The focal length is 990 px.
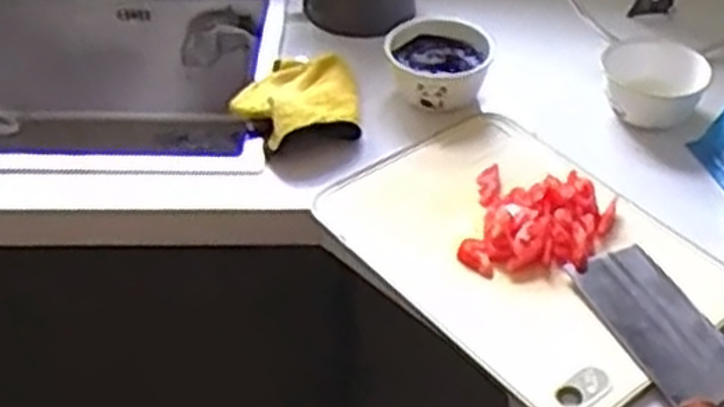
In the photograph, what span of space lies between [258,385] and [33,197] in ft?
1.576

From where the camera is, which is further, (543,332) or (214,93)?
(214,93)

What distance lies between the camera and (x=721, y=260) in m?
0.981

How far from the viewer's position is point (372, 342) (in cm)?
140.4

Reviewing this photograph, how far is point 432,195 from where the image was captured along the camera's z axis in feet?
3.452

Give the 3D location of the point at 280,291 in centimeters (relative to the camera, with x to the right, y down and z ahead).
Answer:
(-10.6, 11.5, 133.1)

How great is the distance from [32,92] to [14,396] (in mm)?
434

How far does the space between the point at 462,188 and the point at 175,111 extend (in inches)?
23.30

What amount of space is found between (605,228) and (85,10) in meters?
0.811

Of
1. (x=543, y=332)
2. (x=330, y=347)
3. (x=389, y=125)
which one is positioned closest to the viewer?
(x=543, y=332)

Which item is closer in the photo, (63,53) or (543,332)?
(543,332)

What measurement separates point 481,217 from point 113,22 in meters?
0.666

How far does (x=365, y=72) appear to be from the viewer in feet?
4.114

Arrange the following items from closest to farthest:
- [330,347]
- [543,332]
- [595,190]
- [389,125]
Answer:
[543,332]
[595,190]
[389,125]
[330,347]

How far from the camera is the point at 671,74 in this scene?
1.126 m

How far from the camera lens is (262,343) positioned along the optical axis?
4.577 feet

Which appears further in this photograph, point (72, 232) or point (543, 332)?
point (72, 232)

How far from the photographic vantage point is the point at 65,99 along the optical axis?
1.500 meters

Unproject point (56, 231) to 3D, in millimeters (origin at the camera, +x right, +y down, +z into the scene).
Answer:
(-326, 29, 1100)

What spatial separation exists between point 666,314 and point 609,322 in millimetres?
57

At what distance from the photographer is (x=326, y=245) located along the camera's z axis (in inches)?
41.55

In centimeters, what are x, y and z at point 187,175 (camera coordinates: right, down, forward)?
(-19.0, -3.1, 111.1)

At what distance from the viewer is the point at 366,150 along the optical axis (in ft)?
3.664
